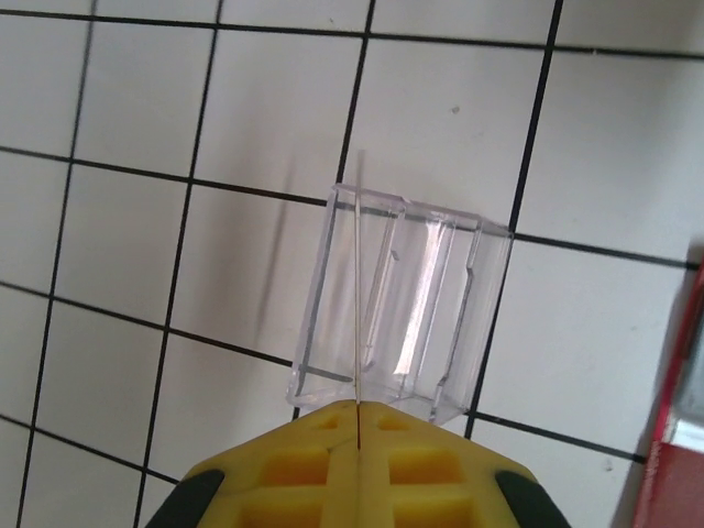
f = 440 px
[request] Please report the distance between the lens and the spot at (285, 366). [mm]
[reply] 267
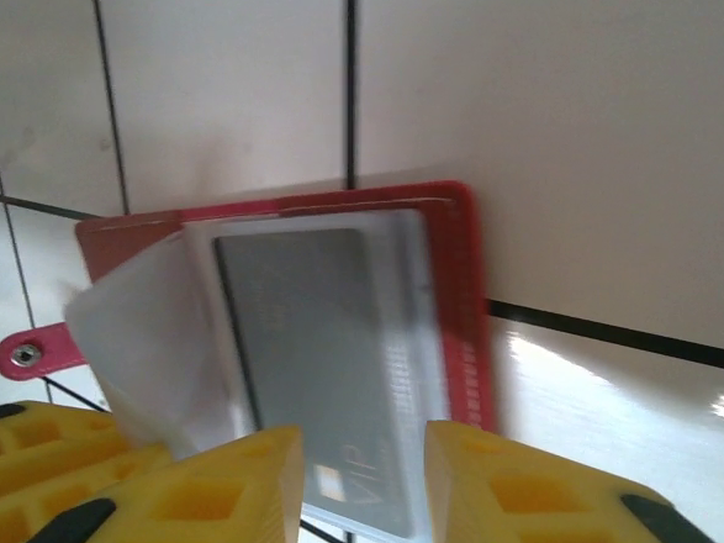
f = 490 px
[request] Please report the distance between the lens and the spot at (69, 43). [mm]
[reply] 171
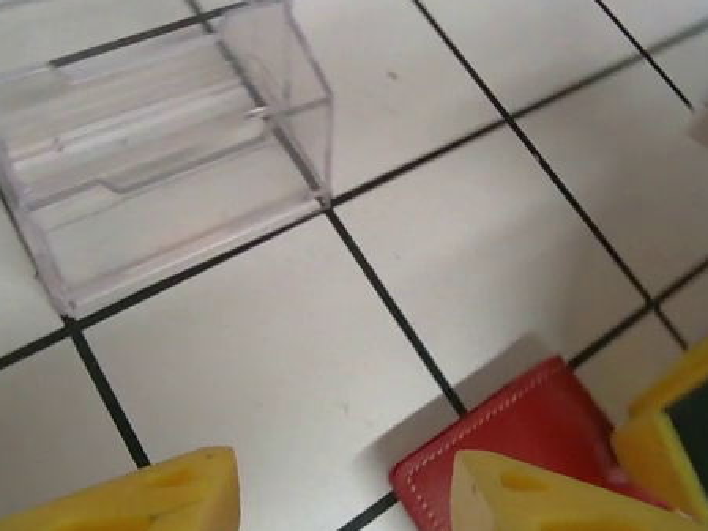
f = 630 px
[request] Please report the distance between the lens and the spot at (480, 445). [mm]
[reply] 202
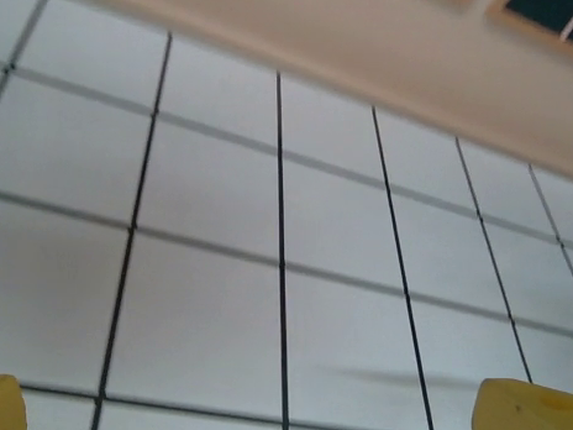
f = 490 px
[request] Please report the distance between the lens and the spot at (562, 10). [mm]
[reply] 454
